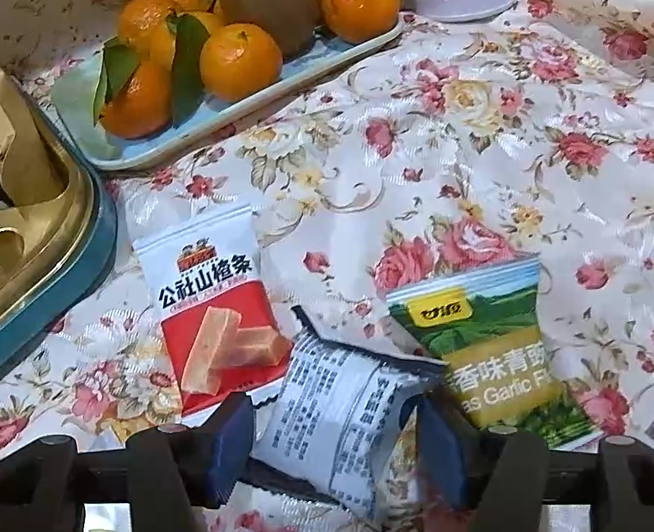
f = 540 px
measured depth of the surface at (378, 205) - 21.9 centimetres
camera depth of the surface at (414, 345) - 18.5 centimetres
the fruit tray @ (157, 147) distance from lens - 22.7 centimetres
distance camera to the surface at (19, 172) - 20.8 centimetres
the surface at (52, 392) depth estimate - 18.9 centimetres
the surface at (637, 399) depth from viewpoint - 16.0 centimetres
depth at the surface at (609, 389) - 16.4 centimetres
